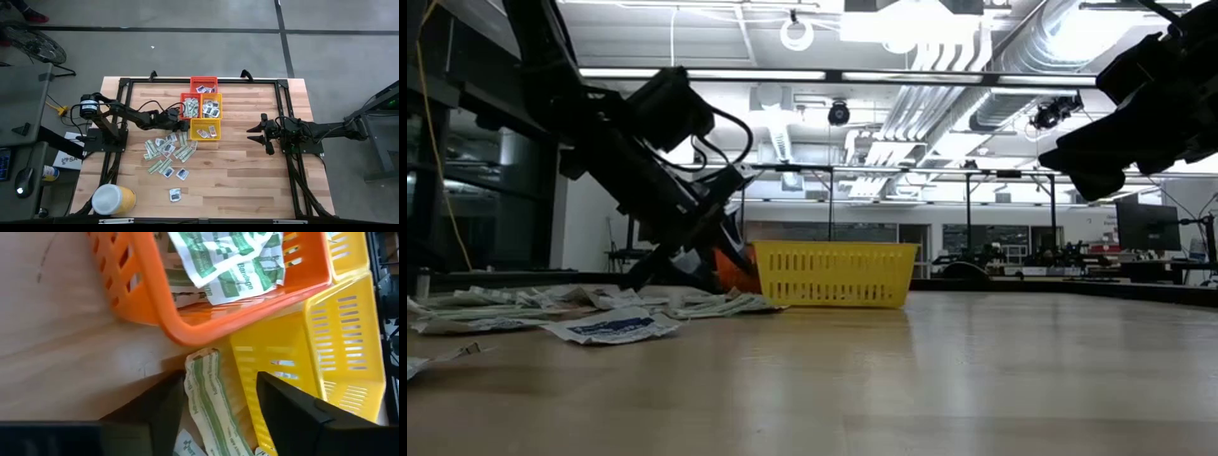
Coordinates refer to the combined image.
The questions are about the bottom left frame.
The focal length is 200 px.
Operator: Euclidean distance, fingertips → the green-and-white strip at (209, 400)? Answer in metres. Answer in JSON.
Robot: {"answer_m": 0.015}
